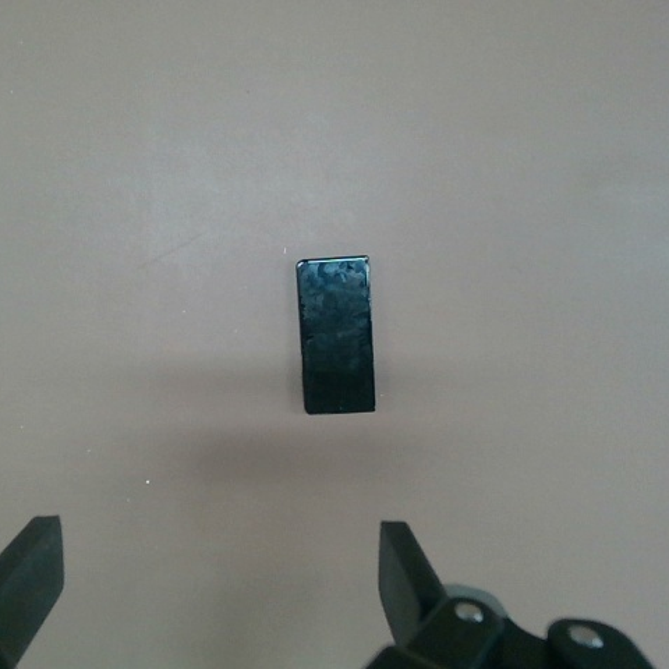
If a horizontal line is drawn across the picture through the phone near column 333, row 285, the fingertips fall below it.
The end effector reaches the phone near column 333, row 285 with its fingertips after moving 8.6 cm to the right, 6.7 cm up and 38.2 cm forward.
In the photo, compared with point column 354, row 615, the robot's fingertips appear higher.
